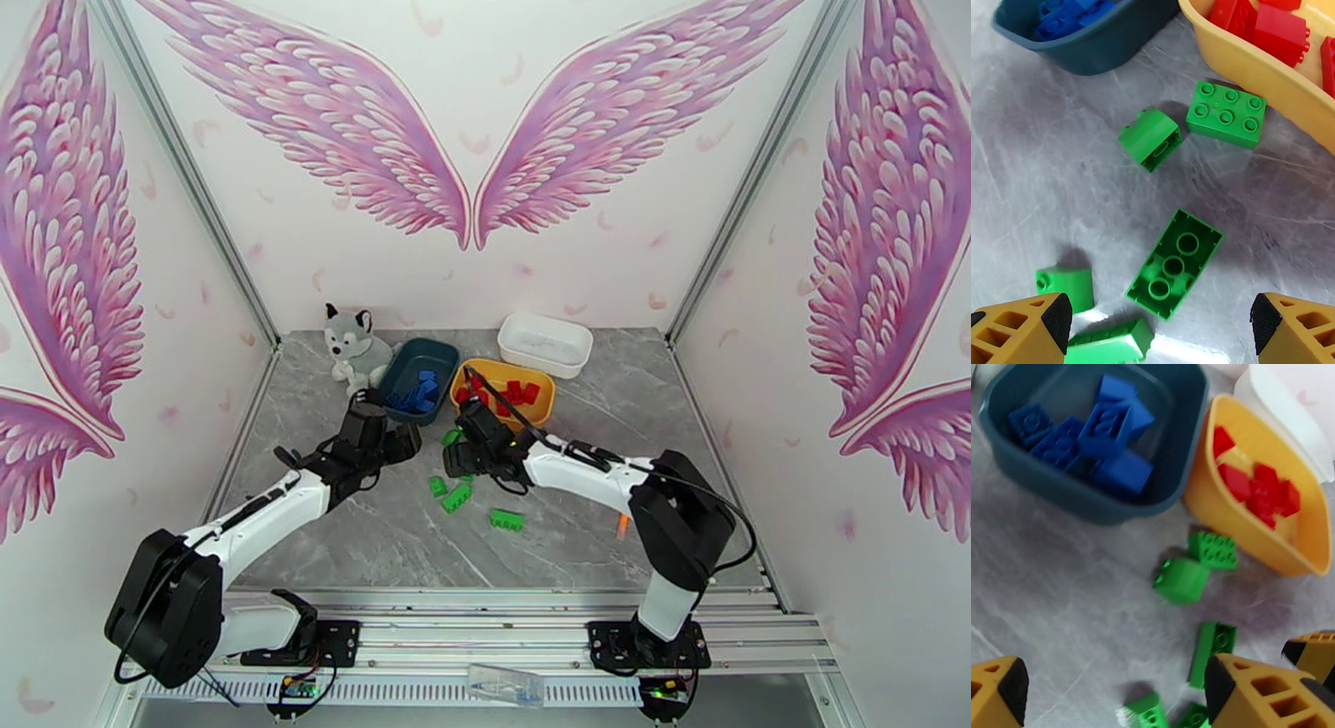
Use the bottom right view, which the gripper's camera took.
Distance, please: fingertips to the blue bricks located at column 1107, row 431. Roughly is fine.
0.17 m
